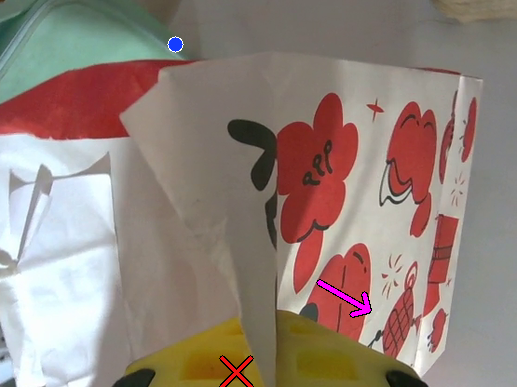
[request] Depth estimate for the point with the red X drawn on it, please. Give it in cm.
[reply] As far as I can tell, the point with the red X drawn on it is 7 cm from the camera.
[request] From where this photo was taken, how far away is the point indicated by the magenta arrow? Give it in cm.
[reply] Measured from the camera, the point indicated by the magenta arrow is 17 cm away.
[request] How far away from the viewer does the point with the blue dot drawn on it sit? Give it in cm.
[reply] The picture puts the point with the blue dot drawn on it at a depth of 49 cm.
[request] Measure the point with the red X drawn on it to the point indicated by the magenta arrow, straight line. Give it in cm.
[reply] The vector from the point with the red X drawn on it to the point indicated by the magenta arrow has a length of 12 cm.
